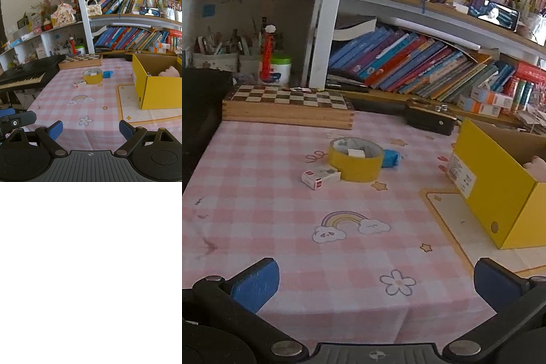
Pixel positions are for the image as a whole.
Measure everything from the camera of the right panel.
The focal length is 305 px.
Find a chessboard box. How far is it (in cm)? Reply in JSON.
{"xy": [287, 107], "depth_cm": 59.1}
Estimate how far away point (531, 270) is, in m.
0.38
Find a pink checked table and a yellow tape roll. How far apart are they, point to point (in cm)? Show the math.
Pink checked table: at (313, 227), depth ≈ 36.6 cm
Yellow tape roll: at (354, 159), depth ≈ 45.7 cm
Offset across the image ≈ 10.2 cm
Depth offset = 45.7 - 36.6 = 9.1 cm
Distance = sqrt(offset across the image^2 + depth offset^2) = sqrt(10.2^2 + 9.1^2) = 13.7 cm
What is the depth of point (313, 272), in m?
0.31
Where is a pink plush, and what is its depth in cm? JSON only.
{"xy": [541, 168], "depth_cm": 52.5}
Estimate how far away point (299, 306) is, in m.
0.27
